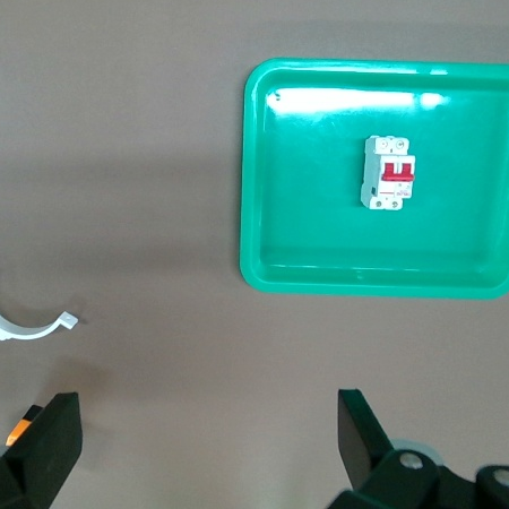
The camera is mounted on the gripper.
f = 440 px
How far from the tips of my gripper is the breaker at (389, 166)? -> about 0.359 metres
